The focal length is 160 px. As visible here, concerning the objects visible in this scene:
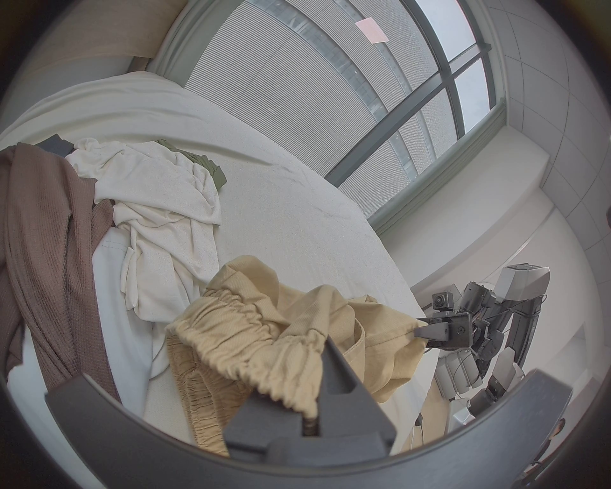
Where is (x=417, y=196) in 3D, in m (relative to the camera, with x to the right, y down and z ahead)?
(1.337, -0.565, 1.676)

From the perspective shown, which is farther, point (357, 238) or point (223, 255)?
point (357, 238)

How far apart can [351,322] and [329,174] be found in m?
1.55

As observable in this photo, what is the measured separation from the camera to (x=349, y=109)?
1.04 metres

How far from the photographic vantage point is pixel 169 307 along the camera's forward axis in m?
0.12

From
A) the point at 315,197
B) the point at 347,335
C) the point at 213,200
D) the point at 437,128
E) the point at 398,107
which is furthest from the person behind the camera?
the point at 437,128

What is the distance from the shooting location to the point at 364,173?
1441mm

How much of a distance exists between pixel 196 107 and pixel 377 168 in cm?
150.3

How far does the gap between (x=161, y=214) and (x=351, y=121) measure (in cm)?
148.1

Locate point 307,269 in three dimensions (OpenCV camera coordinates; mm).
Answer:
(5, 52, 345)

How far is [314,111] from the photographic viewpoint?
3.292 feet

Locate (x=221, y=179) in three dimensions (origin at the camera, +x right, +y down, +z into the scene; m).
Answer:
(-0.162, -0.126, 0.285)

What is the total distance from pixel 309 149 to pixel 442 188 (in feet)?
5.74

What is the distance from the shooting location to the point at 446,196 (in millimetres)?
1594

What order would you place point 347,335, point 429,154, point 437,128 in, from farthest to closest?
point 429,154 > point 437,128 > point 347,335

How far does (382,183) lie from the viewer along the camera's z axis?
1.57 metres

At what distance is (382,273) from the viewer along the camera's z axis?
2.406ft

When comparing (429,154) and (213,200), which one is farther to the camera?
(429,154)

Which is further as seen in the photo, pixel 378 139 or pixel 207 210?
pixel 378 139

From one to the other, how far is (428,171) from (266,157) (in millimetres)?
1809

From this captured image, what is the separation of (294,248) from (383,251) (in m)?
0.90

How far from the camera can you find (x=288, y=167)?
74.4cm

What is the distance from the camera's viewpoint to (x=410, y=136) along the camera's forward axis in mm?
1208
